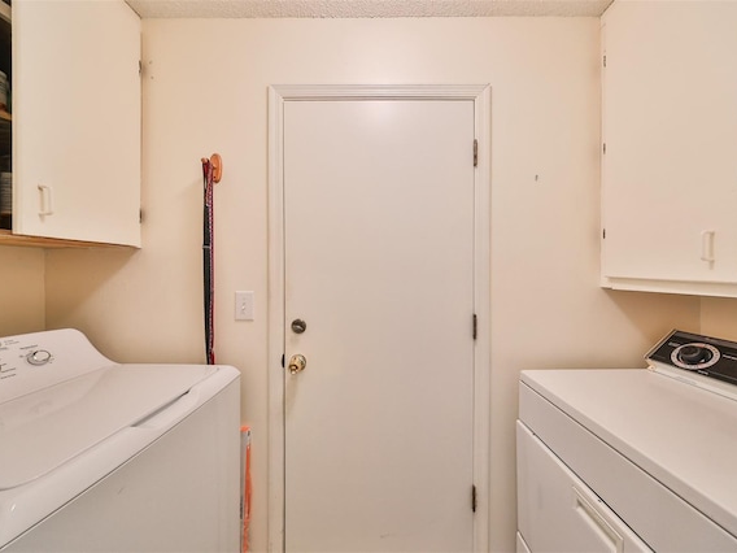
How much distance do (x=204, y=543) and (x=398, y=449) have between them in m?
0.68

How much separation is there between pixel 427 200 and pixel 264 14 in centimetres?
100

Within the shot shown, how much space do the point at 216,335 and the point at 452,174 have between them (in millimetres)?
1162

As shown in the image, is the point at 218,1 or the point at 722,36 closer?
the point at 722,36

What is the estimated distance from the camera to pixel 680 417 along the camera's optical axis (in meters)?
0.74

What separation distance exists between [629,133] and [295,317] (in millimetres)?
1408

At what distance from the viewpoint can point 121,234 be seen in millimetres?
1189

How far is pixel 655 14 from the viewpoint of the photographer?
937mm

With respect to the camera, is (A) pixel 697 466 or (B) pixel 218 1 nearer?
(A) pixel 697 466

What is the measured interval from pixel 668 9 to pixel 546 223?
705 mm

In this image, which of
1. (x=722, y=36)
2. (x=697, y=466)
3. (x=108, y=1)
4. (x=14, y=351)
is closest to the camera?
(x=697, y=466)

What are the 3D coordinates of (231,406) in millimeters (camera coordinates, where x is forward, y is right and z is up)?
(1098, -481, -462)

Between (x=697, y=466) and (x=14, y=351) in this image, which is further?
(x=14, y=351)

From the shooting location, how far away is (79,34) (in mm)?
1008

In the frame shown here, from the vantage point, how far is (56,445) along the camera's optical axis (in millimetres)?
599

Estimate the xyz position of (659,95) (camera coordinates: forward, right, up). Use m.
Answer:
(0.93, 0.92, 0.57)

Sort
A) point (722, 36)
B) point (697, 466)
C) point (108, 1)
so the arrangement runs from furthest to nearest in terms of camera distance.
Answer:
point (108, 1), point (722, 36), point (697, 466)

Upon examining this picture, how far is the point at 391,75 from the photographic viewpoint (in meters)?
1.23

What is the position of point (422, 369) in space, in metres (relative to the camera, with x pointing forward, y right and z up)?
(1.23, 0.22, -0.37)

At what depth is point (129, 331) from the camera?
4.24 ft

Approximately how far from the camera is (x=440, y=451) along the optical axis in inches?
48.0

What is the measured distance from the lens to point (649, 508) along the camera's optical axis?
22.6 inches

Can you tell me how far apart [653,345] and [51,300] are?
2.49 m
